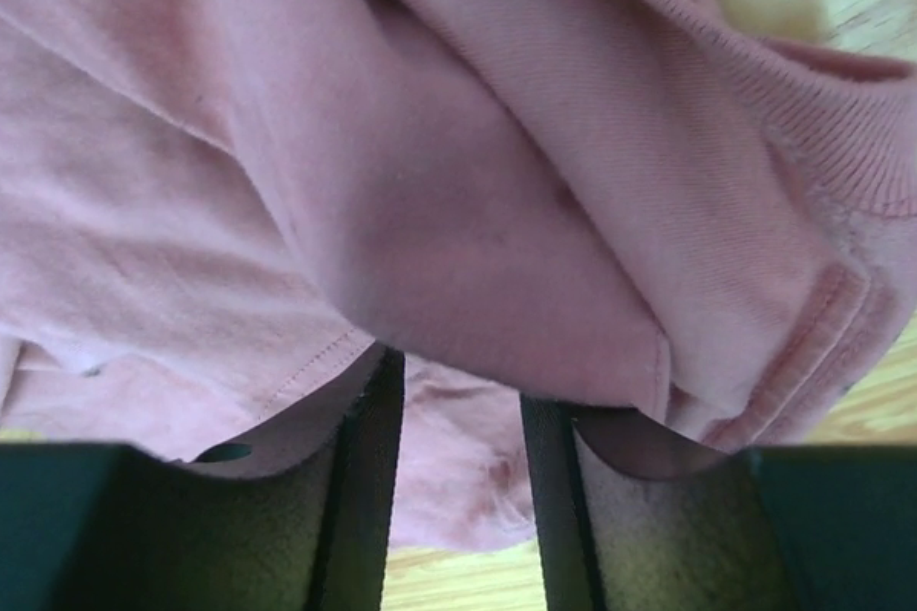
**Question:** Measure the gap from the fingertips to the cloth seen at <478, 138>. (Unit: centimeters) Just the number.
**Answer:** 6.8

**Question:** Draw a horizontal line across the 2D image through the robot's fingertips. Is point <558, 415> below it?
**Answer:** yes

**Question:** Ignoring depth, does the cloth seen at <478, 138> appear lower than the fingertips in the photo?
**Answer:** no

